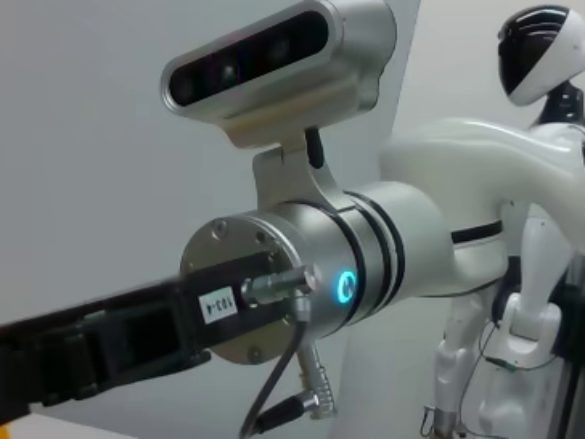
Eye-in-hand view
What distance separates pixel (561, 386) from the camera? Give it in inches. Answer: 82.2 inches
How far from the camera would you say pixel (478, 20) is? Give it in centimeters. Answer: 283.0 centimeters
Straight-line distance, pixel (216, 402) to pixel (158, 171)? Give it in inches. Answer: 8.5 inches
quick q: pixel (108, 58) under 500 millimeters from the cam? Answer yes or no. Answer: no
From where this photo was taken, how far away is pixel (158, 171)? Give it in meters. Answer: 0.877 meters
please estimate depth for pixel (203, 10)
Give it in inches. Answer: 34.1 inches
